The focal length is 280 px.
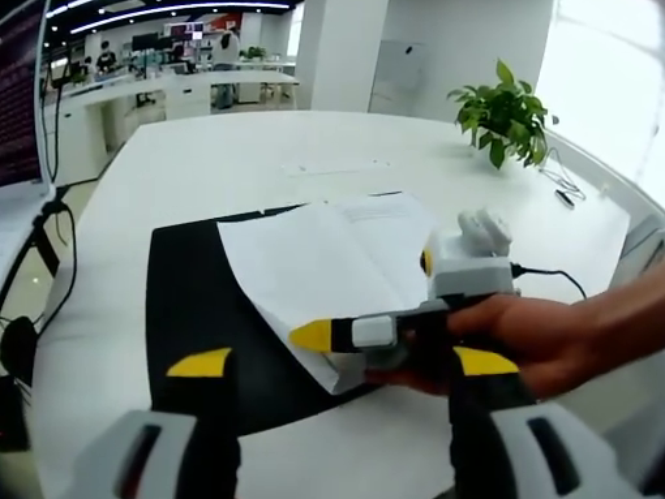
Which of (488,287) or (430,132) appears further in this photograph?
(430,132)

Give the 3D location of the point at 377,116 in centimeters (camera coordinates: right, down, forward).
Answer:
(20.5, -61.0, 114.8)

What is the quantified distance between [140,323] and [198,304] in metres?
0.08

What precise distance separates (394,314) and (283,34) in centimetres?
808.9

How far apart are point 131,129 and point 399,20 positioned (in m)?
3.96

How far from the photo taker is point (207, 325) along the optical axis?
0.876 ft

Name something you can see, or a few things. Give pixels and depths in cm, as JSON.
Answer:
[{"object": "potted plant", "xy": [505, 116], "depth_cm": 68.8}]

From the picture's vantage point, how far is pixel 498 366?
8.3cm

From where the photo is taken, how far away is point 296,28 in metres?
5.19

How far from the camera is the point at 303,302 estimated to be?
30.6 centimetres

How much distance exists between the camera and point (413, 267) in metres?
0.36

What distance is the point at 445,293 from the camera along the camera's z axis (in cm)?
19.0

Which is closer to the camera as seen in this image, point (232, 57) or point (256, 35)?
point (232, 57)

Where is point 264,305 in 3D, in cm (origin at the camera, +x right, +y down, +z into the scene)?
(-7.6, 6.3, 29.7)

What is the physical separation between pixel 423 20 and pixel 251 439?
148.18 inches

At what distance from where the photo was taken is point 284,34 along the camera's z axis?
18.553ft

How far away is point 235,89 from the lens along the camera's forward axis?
4025 millimetres

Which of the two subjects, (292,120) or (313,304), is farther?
(292,120)
